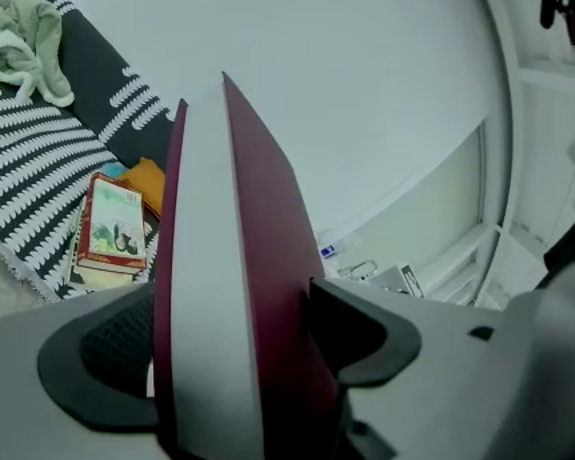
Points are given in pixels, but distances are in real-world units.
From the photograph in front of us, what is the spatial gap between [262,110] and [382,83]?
0.632m

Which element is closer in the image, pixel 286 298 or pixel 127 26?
pixel 286 298

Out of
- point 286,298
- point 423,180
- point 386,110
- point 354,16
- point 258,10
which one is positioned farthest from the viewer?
point 423,180

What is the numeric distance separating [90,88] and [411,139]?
5.347 ft

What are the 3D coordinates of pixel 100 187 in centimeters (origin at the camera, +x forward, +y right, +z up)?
(37.5, -48.3, 9.2)

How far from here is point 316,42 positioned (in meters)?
0.650

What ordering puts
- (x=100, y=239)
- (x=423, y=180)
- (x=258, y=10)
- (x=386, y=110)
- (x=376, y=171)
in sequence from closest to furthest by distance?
(x=100, y=239) → (x=258, y=10) → (x=386, y=110) → (x=376, y=171) → (x=423, y=180)

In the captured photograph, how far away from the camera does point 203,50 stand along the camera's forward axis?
55.1cm

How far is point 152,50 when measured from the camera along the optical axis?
1.581 feet

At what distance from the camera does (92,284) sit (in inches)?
13.14

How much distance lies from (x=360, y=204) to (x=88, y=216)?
1.270 meters

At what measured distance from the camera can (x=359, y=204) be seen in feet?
3.981

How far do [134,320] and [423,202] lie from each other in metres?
1.702

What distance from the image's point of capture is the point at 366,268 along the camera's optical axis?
1454 mm

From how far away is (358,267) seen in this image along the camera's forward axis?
147.0cm

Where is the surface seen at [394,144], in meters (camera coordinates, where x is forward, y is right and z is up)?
(1.043, 0.617, 0.446)

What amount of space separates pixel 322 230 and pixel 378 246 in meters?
0.523

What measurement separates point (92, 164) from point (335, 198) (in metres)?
1.151

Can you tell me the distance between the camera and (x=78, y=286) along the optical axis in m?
0.307

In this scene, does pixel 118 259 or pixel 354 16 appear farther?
pixel 354 16

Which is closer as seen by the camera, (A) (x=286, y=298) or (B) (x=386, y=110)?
(A) (x=286, y=298)

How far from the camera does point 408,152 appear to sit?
1.102 metres

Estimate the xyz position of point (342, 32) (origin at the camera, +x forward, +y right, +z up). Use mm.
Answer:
(647, 303, 845)
